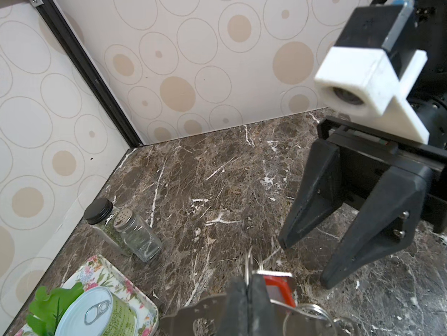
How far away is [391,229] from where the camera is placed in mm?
156

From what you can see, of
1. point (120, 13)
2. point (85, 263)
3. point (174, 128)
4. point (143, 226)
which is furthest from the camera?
point (174, 128)

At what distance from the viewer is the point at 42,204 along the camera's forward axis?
568 millimetres

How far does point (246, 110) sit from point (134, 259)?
17.77 inches

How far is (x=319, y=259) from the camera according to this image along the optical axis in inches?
13.11

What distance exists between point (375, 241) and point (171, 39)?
61.5 centimetres

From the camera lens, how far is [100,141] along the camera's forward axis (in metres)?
0.723

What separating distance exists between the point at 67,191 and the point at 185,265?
1.288 ft

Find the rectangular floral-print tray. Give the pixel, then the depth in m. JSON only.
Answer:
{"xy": [99, 275], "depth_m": 0.459}

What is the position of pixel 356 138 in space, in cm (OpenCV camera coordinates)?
(9.8, -2.0, 16.6)

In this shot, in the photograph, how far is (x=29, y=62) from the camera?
568 mm

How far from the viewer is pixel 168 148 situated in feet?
2.273

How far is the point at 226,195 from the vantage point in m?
0.484

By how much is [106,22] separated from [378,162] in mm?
690

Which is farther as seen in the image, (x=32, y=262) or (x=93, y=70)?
(x=93, y=70)

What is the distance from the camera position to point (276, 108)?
26.51 inches

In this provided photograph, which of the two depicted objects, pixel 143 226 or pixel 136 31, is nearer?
pixel 143 226

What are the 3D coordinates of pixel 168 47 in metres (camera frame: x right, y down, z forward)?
(-0.139, -0.292, 0.620)
